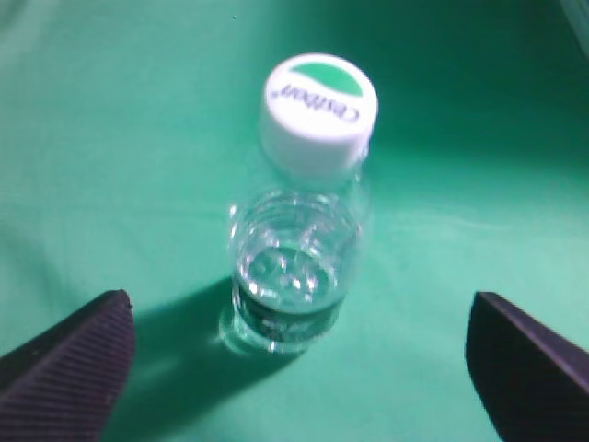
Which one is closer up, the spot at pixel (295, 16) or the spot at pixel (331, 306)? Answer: spot at pixel (331, 306)
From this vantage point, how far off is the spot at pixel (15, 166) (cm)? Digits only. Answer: 31.7
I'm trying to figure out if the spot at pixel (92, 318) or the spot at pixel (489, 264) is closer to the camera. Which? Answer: spot at pixel (92, 318)
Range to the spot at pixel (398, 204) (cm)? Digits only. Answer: 32.3
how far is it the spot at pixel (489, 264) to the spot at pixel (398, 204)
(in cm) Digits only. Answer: 7.1
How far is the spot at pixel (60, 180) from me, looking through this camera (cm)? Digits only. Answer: 31.4
